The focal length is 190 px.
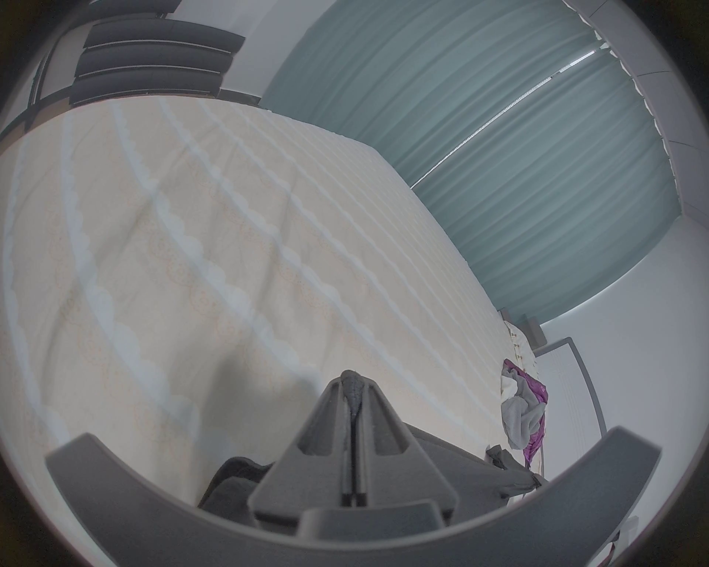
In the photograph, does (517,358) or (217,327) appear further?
(517,358)

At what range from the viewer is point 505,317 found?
4.606 feet

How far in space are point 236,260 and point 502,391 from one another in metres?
0.713

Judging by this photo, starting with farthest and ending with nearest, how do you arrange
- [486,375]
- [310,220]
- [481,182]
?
[481,182] → [486,375] → [310,220]

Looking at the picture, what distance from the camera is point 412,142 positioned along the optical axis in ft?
3.805

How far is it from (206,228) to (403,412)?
26.7cm

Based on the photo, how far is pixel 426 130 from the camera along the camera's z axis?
42.55 inches

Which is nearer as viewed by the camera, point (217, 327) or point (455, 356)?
point (217, 327)

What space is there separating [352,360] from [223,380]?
11.4 cm

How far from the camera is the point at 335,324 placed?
18.6 cm

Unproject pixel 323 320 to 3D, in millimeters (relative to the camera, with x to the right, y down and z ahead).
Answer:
(-29, 35, 180)

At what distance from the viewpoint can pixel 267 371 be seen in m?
0.123

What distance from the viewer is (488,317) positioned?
2.639 ft

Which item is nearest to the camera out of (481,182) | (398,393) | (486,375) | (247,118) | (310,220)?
(398,393)

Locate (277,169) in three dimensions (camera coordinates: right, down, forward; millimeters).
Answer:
(-114, -171, 252)

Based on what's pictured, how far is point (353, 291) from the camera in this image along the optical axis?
23.1cm

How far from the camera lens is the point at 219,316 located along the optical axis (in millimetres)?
117

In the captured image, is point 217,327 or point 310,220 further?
point 310,220

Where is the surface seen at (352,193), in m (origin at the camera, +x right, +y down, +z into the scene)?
(-0.002, -0.193, 0.389)

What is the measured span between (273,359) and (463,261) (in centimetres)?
112.4

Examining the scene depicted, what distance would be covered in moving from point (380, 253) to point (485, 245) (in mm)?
1397

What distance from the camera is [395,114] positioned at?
1104 millimetres

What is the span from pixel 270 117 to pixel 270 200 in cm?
33.2
